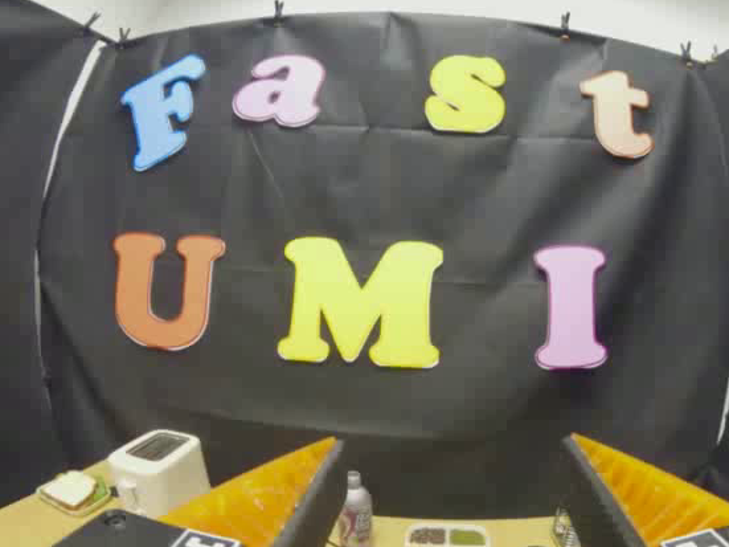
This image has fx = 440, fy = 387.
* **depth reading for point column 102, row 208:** 40.6 inches
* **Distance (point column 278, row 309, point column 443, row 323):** 14.2 inches
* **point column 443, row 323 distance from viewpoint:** 34.9 inches
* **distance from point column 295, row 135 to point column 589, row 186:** 28.0 inches
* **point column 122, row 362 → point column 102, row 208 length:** 18.5 inches
